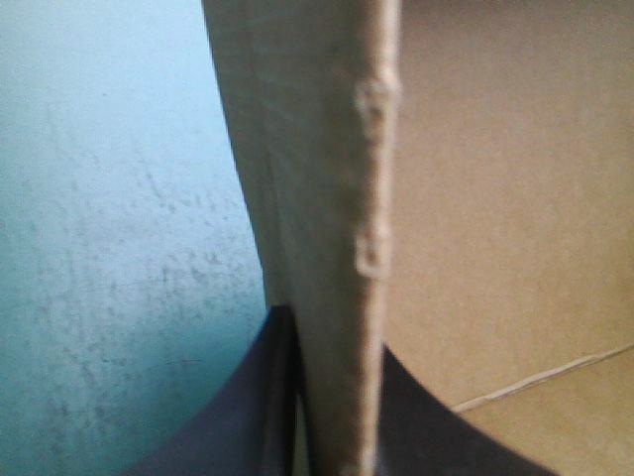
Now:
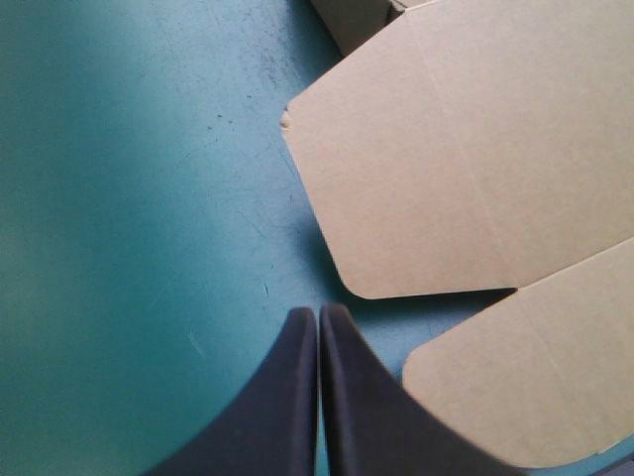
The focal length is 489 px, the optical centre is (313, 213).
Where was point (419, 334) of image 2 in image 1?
out of view
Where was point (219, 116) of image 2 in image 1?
out of view
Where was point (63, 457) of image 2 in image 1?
out of view
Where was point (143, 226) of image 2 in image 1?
out of view
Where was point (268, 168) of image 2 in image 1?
out of view
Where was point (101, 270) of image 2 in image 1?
out of view
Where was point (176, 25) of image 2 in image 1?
out of view
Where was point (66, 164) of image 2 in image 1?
out of view
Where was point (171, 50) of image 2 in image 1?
out of view
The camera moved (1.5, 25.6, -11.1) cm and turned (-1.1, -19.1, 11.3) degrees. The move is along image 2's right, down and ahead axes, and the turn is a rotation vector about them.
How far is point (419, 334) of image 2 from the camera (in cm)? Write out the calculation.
In image 1: out of view, so can't triangulate
Depth by eye ≈ 31.7 cm
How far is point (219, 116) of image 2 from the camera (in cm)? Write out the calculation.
In image 1: out of view, so can't triangulate
Depth by eye ≈ 39.1 cm
